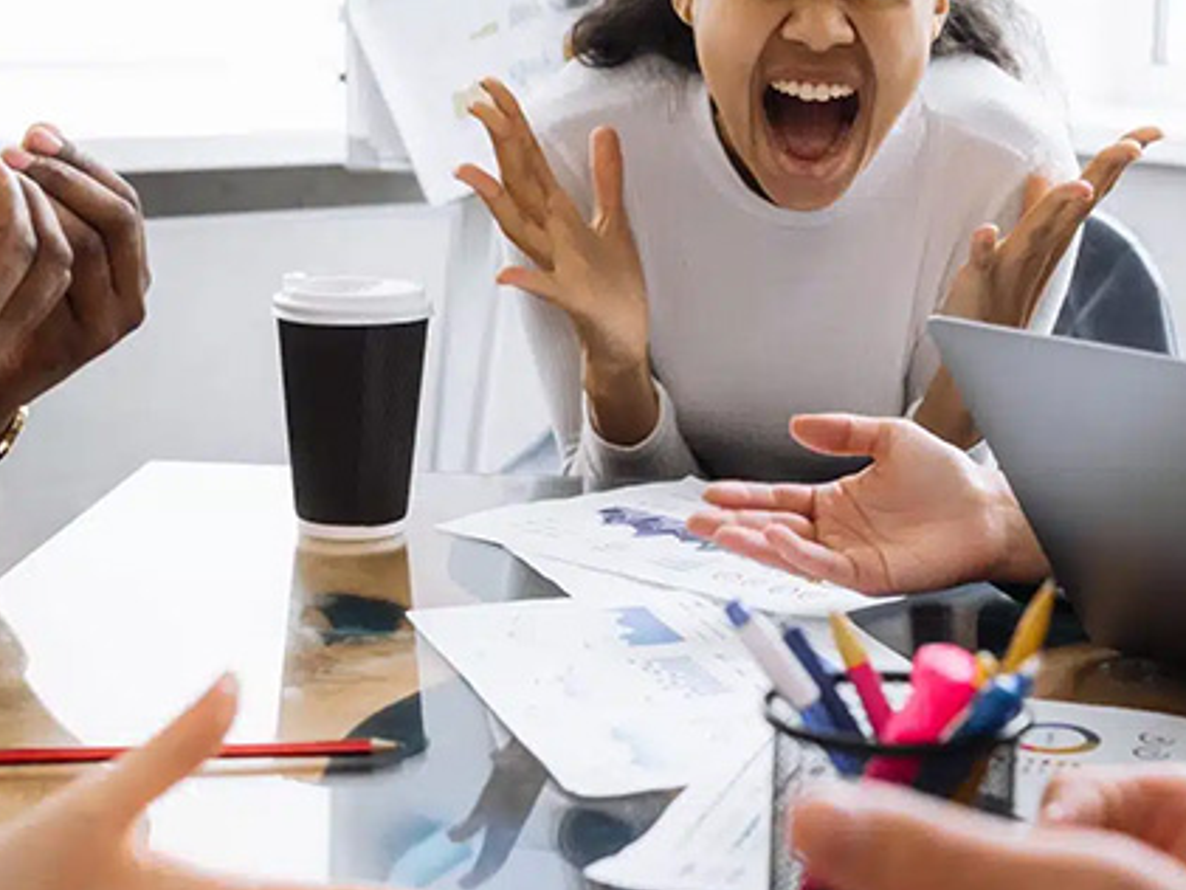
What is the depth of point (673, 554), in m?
1.381
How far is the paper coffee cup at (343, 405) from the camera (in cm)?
136.1
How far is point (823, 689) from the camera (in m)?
0.755
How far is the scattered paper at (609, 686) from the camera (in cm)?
109.0
